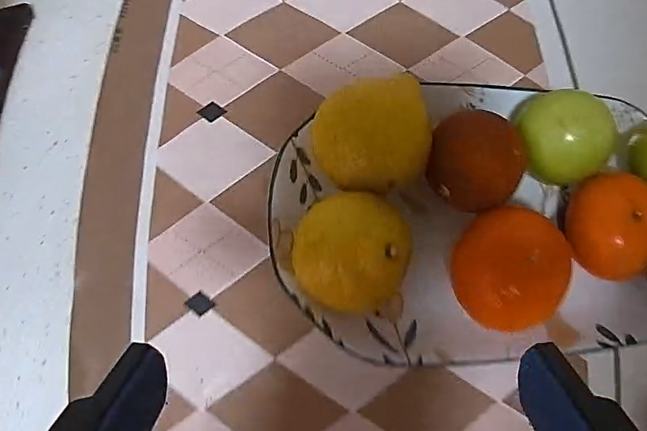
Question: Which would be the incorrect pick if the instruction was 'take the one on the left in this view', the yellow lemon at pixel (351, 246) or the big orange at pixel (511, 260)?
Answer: The big orange

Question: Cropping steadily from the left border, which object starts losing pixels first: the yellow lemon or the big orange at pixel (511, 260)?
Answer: The yellow lemon

